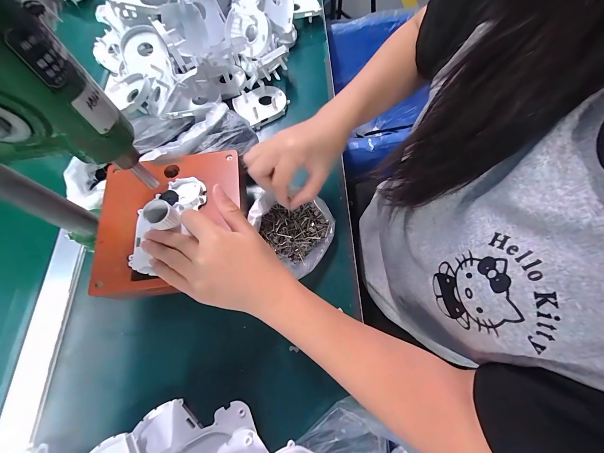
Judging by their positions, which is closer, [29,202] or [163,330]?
[29,202]

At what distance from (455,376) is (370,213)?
0.278 metres

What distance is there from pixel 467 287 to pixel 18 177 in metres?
0.380

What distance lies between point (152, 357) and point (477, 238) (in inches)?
13.94

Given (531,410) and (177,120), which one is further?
(177,120)

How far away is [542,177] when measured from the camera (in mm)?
178

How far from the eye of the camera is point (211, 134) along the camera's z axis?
13.71 inches

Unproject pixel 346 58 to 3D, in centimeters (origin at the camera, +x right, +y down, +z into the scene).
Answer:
(12.5, -47.3, 72.5)

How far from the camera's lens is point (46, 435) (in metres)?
0.257

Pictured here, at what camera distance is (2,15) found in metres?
0.111

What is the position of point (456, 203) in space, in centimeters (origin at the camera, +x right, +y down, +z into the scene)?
(14.9, -2.2, 24.9)

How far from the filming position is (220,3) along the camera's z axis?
44.6 cm

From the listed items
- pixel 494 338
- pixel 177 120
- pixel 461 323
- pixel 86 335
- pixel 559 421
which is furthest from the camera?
pixel 177 120

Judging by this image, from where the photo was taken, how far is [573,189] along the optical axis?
0.168 metres

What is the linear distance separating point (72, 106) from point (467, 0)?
35.8 centimetres

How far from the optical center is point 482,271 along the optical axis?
20.2 cm

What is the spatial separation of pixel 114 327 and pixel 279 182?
0.266 meters

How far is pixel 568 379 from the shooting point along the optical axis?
16.1 centimetres

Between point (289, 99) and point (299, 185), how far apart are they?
22.3cm

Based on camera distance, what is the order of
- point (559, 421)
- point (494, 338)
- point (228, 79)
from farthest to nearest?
1. point (228, 79)
2. point (494, 338)
3. point (559, 421)

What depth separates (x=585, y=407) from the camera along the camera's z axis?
150mm

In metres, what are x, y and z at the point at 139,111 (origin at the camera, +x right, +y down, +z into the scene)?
(-0.232, -0.164, 0.369)

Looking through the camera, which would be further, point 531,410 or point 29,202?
point 29,202
